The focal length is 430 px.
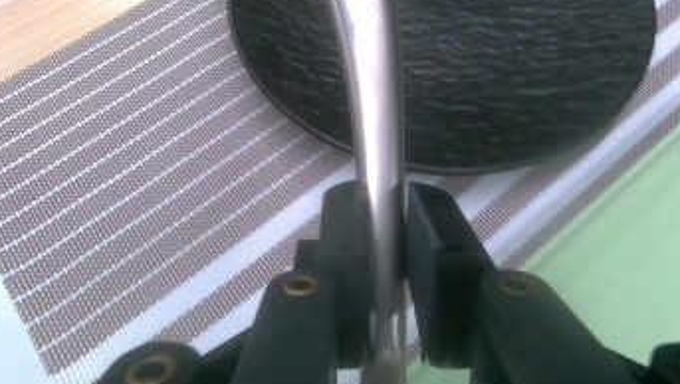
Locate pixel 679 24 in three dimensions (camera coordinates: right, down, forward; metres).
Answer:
(0.181, -0.090, 0.227)

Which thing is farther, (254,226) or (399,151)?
(254,226)

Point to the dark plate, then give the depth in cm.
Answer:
[520, 56], 21.0 cm

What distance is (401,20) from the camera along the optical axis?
219 mm

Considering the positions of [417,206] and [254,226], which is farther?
[254,226]

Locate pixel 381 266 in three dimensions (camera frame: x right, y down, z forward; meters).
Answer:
(0.009, 0.016, 0.094)

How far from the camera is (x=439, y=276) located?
0.07 meters

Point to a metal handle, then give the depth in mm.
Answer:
(369,103), 99 mm

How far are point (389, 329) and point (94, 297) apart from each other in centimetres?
14.6

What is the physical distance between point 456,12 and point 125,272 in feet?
0.66

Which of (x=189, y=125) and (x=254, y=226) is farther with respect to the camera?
(x=189, y=125)

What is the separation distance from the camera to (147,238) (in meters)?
0.19

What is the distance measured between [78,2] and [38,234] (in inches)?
6.37

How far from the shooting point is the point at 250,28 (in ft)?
0.67

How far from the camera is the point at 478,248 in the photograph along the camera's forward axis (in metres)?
0.08

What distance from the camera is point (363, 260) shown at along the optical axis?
0.248 ft

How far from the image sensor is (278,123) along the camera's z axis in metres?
0.21

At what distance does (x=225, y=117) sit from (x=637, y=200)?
19.5 cm

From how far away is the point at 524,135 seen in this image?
0.19m
